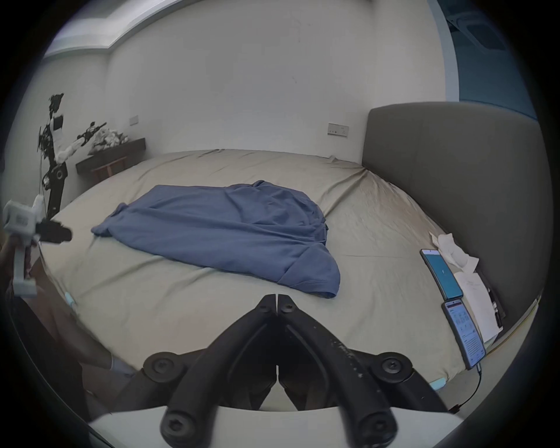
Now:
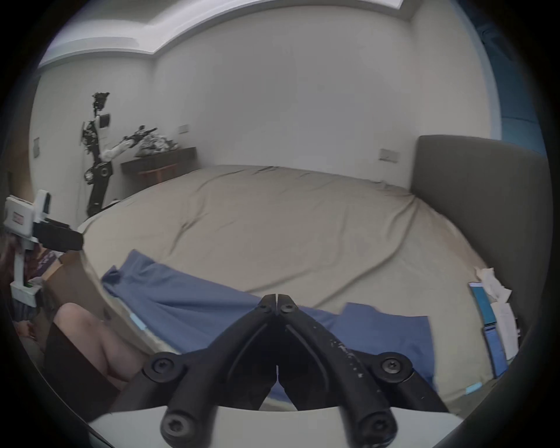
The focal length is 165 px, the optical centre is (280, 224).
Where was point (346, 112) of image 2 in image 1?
[292, 89]
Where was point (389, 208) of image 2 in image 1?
[330, 178]
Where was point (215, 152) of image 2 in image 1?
[163, 140]
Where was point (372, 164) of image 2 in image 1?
[321, 139]
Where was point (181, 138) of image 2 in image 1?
[131, 131]
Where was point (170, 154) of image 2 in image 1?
[120, 147]
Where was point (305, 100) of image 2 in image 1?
[250, 80]
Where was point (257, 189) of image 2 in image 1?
[194, 170]
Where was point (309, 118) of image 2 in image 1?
[254, 98]
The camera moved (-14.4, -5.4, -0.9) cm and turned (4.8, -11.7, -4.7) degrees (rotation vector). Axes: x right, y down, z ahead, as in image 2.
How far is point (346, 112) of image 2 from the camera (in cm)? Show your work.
Match in image 1: (292, 89)
Lens distortion: too large to triangulate
Depth: about 108.9 cm
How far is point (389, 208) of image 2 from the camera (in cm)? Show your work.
Match in image 1: (330, 178)
Lens distortion: too large to triangulate
Depth: about 72.6 cm
